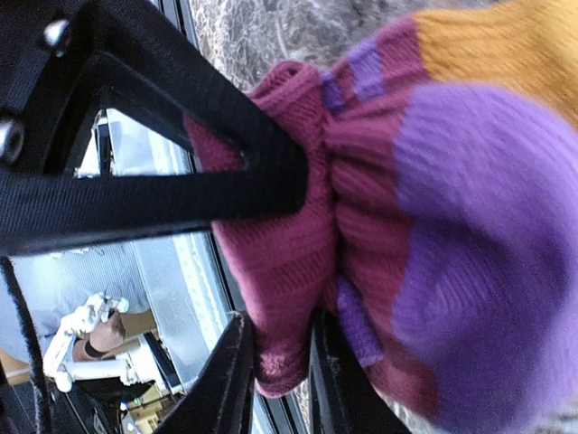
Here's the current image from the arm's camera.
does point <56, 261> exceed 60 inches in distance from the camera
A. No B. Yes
A
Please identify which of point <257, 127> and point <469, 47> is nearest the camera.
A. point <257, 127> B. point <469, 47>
B
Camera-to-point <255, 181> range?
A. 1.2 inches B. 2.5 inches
B
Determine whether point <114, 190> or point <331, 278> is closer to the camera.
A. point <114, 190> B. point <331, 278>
A
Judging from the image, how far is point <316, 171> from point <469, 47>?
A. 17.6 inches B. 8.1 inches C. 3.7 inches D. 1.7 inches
D
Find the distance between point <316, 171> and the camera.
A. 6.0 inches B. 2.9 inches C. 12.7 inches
B
